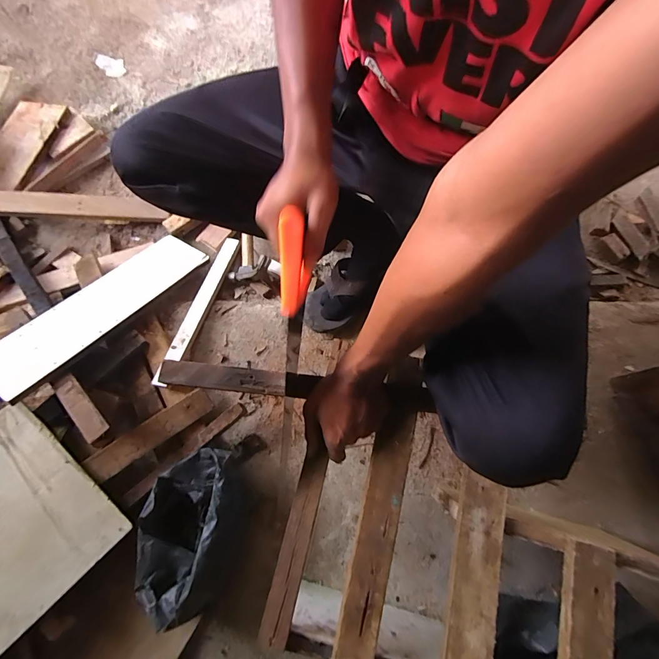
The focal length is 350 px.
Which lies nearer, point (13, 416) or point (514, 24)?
point (514, 24)

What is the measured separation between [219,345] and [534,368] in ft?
1.746

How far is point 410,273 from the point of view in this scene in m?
0.266

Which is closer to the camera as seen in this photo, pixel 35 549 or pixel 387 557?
pixel 387 557

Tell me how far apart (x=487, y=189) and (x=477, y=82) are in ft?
0.335

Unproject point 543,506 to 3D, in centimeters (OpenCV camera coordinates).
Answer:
(35.6, 29.5, 58.8)

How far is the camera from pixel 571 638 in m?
0.384

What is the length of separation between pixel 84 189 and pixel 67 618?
82.0 centimetres

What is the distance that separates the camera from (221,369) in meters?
0.475

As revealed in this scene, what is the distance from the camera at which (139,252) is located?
0.739 meters

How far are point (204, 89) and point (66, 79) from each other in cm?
78.9

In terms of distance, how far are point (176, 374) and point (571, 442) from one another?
44.7cm

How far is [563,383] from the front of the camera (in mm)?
306

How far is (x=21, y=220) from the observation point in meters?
0.782

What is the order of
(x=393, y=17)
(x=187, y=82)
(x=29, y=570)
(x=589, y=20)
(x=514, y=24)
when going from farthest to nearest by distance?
(x=187, y=82)
(x=29, y=570)
(x=393, y=17)
(x=514, y=24)
(x=589, y=20)

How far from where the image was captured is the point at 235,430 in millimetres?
627

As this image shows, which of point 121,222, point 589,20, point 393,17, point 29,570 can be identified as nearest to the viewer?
point 589,20

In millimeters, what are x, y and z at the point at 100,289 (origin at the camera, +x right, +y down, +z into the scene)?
(-435, -75, 672)

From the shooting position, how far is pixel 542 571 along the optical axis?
1.834 feet

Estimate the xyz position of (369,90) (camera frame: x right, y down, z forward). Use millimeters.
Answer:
(48, -285, 422)

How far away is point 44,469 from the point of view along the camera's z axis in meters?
0.536

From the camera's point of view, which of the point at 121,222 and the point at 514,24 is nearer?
the point at 514,24

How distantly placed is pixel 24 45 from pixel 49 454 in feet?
3.842
